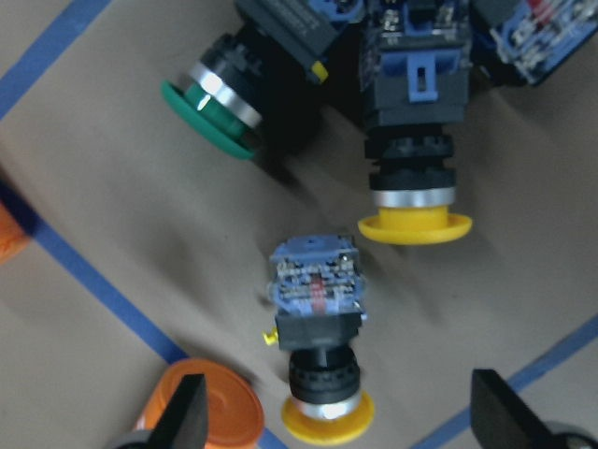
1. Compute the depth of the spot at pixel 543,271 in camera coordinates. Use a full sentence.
Measured from the camera, the spot at pixel 543,271 is 18.6 cm away.
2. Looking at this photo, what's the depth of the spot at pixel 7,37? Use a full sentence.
The camera sees the spot at pixel 7,37 at a depth of 16.3 cm.
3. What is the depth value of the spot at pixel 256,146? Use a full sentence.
The z-distance from the camera to the spot at pixel 256,146 is 17.3 cm.
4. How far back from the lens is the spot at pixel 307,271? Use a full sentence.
The estimated depth of the spot at pixel 307,271 from the camera is 15.6 cm.
